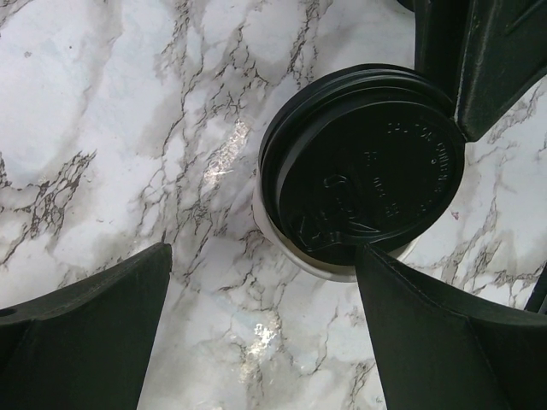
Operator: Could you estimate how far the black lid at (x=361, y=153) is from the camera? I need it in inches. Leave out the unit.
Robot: 4.8
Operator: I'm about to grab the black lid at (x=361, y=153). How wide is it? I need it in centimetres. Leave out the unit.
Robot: 7.8
